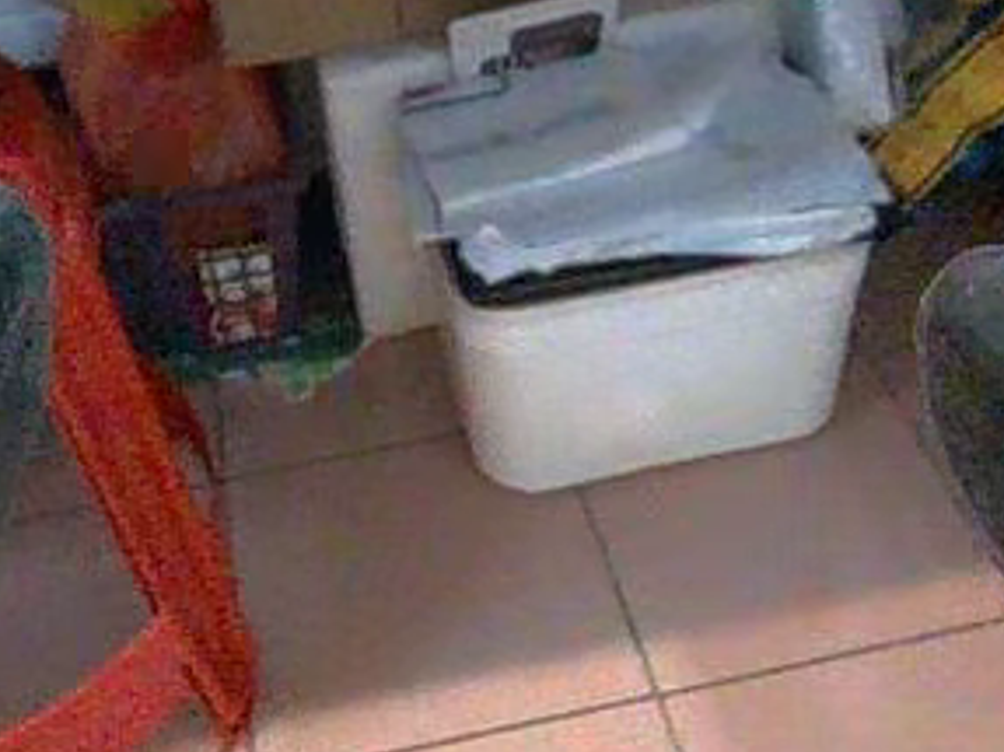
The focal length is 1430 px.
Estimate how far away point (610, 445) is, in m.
1.11
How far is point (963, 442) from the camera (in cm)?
10.2
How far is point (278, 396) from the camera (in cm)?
126.2
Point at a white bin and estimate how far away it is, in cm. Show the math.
Pixel: (596, 386)
Opposite edges: (457, 385), (844, 353)
Size in the image = √((844 − 457)² + (385 − 353)²) = 388 px
True size ≈ 30.0 cm
Depth = focal length × true size ÷ size in the image = 1430 × 30.0 ÷ 388 = 110.6 cm
